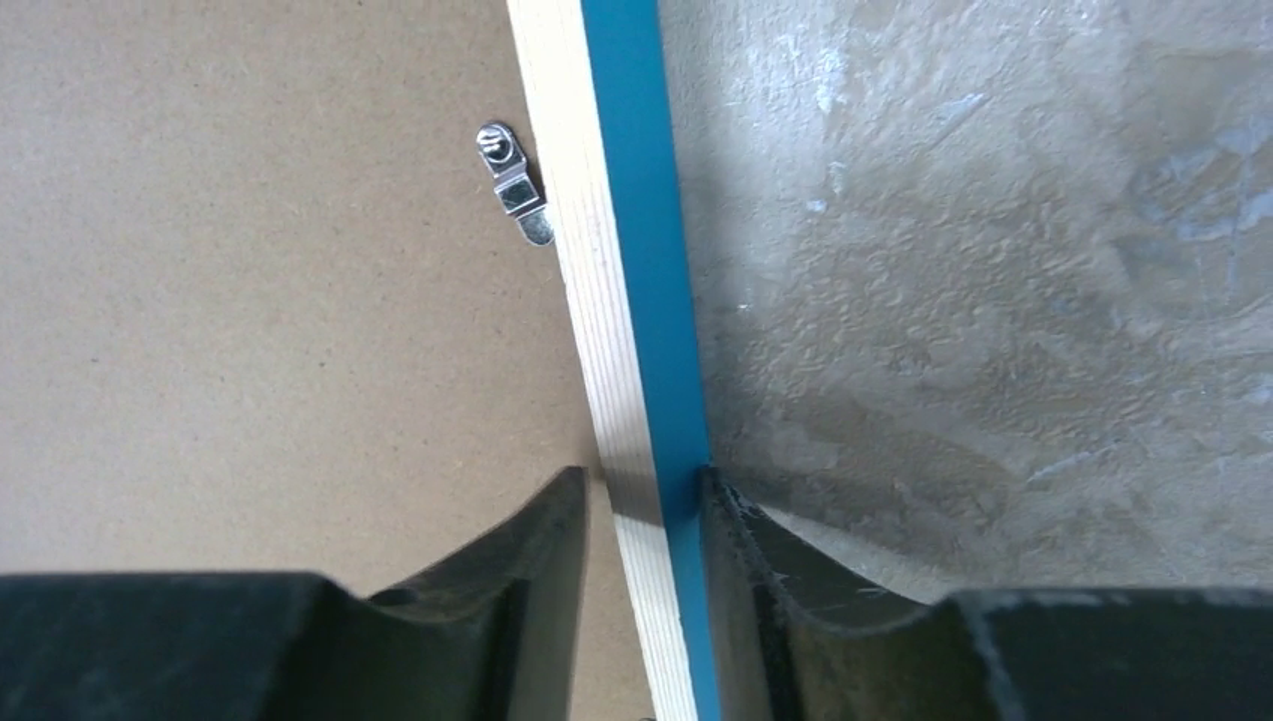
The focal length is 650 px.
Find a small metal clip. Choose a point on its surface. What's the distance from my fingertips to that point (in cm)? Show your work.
Where the fingertips would meet: at (640, 485), depth: about 14.8 cm
Small metal clip: at (518, 196), depth: about 13.3 cm
Forward = object depth - fingertip depth = 13.3 - 14.8 = -1.5 cm
Right of the fingertips: about -2.5 cm
Down from the fingertips: about -6.2 cm
Straight-line distance = sqrt(forward^2 + right^2 + down^2) = sqrt((-1.5)^2 + (-2.5)^2 + (-6.2)^2) = 6.9 cm
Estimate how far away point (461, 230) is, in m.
0.146
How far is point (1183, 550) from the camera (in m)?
0.101
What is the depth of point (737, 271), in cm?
12.4
